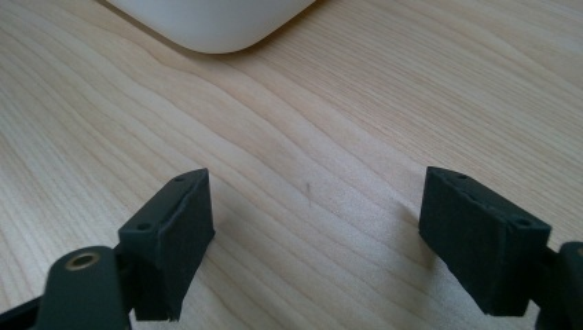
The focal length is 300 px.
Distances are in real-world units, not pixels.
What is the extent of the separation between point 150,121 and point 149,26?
0.063 meters

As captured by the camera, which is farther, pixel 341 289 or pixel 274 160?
pixel 274 160

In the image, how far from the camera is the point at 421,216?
0.098 meters

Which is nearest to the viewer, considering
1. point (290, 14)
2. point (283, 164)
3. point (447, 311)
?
point (447, 311)

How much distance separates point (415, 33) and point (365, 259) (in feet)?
0.397

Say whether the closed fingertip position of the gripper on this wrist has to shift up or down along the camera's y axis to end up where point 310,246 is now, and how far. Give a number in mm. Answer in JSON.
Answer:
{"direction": "down", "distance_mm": 22}

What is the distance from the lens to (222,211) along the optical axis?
0.355ft

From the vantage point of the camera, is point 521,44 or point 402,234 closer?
point 402,234

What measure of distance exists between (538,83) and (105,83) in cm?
20.3

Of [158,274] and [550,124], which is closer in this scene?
[158,274]

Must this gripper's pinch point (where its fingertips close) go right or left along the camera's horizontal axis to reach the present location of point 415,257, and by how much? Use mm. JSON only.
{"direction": "right", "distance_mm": 33}

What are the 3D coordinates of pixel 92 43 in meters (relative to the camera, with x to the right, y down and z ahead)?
(-0.102, -0.062, 0.152)

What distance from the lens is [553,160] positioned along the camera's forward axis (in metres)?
0.119

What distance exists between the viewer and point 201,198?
8.1cm

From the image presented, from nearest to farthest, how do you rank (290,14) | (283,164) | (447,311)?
1. (447,311)
2. (283,164)
3. (290,14)

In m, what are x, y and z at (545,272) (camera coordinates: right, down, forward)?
(0.051, 0.022, 0.060)

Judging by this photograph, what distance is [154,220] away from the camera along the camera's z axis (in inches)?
2.44

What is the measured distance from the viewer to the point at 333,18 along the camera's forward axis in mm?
161

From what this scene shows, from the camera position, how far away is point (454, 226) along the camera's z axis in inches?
2.98

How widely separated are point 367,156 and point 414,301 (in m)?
0.054

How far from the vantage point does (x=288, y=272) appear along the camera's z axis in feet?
0.321

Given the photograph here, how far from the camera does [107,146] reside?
12.1 cm

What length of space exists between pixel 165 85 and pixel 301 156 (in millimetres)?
72

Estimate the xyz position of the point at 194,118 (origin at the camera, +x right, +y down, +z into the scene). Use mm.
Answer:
(-41, -20, 128)

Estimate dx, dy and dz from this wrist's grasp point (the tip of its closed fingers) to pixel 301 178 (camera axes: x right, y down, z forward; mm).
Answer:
(-5, -1, 2)

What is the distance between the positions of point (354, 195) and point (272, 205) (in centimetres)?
3.0

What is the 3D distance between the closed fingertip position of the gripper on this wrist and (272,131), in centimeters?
2.9
